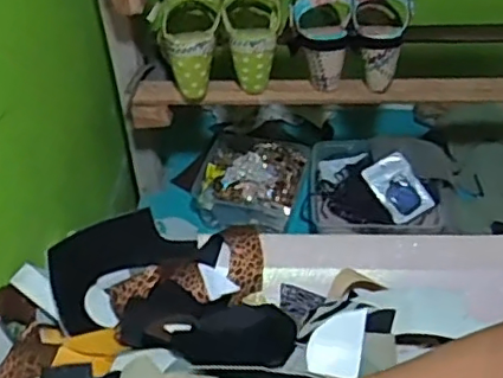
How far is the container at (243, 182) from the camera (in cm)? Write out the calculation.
Edges: (194, 181), (302, 181)
Actual size: about 17.4 cm
Size in pixels = 302 - 194 = 108 px
Focal length: about 680 px
Distance = focal length * actual size / size in pixels = 680 * 17.4 / 108 = 109.6 cm
